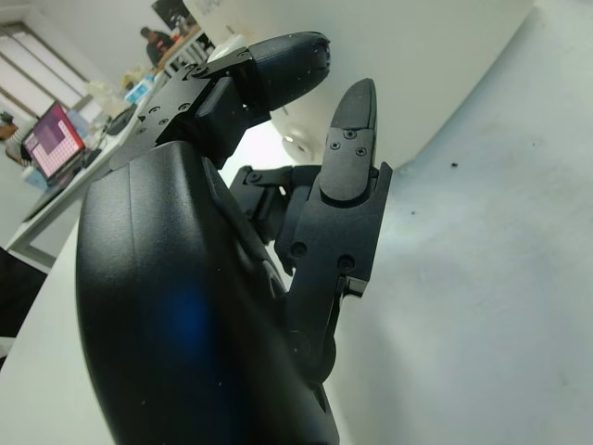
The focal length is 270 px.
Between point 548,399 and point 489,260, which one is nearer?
point 548,399

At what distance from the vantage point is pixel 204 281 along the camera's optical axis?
2.10 inches

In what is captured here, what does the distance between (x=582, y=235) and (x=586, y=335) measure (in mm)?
37

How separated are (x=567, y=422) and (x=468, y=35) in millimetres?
178

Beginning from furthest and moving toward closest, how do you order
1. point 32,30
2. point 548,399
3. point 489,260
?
1. point 32,30
2. point 489,260
3. point 548,399

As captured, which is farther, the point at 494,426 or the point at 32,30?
the point at 32,30

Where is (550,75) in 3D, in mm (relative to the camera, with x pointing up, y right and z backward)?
(76, 142, -145)

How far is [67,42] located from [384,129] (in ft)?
12.77

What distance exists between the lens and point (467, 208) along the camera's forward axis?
131 millimetres

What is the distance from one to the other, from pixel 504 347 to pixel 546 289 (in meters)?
0.03

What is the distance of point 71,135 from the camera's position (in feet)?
3.28

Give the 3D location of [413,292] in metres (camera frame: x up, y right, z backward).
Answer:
(-0.035, 0.056, -0.123)

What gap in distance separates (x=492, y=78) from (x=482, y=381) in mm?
169

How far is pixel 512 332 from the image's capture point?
0.317ft

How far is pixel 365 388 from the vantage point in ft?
0.37

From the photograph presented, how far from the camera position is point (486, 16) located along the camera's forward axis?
15.3 centimetres

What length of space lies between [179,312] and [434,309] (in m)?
0.11

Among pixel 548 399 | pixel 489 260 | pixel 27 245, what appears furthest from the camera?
pixel 27 245

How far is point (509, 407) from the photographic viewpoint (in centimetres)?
8.6

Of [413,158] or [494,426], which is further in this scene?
[413,158]

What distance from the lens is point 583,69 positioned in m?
0.14

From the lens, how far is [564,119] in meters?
0.13

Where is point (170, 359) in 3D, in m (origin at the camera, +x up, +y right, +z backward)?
(-0.025, -0.021, -0.048)
